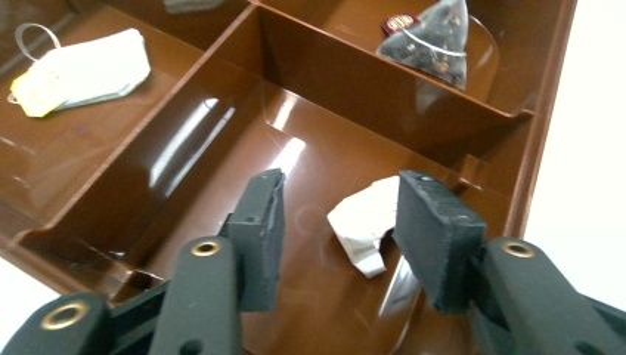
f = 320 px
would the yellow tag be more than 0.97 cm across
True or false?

true

